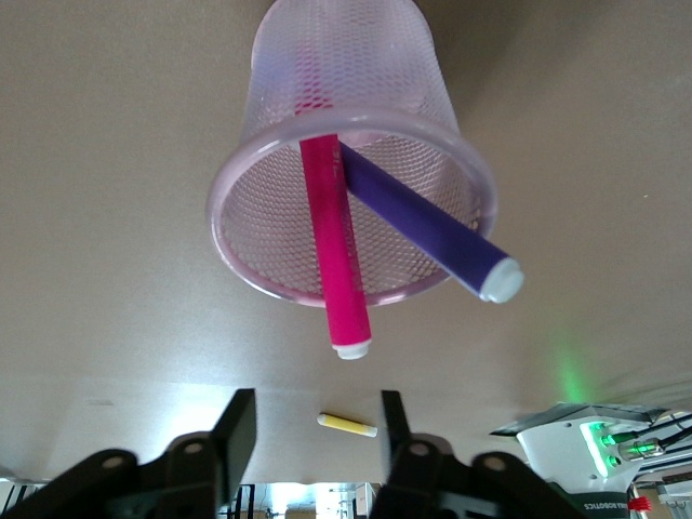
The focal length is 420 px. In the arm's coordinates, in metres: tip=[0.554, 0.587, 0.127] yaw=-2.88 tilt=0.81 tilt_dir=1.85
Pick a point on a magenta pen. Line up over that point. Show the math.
Magenta pen: pixel (336, 254)
Spot straight below the gripper: (322, 180)
Offset right in the image ~ 0.008 m
Offset up in the image ~ 0.069 m (as if seen from straight overhead; perspective puts the point's pixel below the landing spot)
Image right, in the arm's axes = (cos(yaw), sin(yaw)) = (cos(-2.88), sin(-2.88)) = (-0.966, -0.259)
Image up, in the arm's axes = (-sin(yaw), cos(yaw)) = (0.259, -0.966)
Move = offset right * image right + offset up * image up = 0.008 * (-0.966, -0.259) + 0.069 * (0.259, -0.966) = (0.010, -0.069) m
Goal = tip + move = (0.554, 0.587) + (0.010, -0.069) = (0.564, 0.518) m
Distance to move = sqrt(0.010**2 + (-0.069)**2) = 0.070 m
Lined up before moving (within 0.02 m)? 0.070 >= 0.02, so no
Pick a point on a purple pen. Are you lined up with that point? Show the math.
Purple pen: pixel (427, 222)
Spot straight below the gripper: (322, 180)
Offset right in the image ~ 0.032 m
Offset up in the image ~ 0.091 m (as if seen from straight overhead; perspective puts the point's pixel below the landing spot)
Image right, in the arm's axes = (cos(yaw), sin(yaw)) = (cos(-2.88), sin(-2.88)) = (-0.966, -0.259)
Image up, in the arm's axes = (-sin(yaw), cos(yaw)) = (0.259, -0.966)
Move = offset right * image right + offset up * image up = 0.032 * (-0.966, -0.259) + 0.091 * (0.259, -0.966) = (-0.007, -0.096) m
Goal = tip + move = (0.554, 0.587) + (-0.007, -0.096) = (0.547, 0.491) m
Distance to move = sqrt((-0.007)**2 + (-0.096)**2) = 0.096 m
Lined up (within 0.02 m)? 0.096 >= 0.02, so no
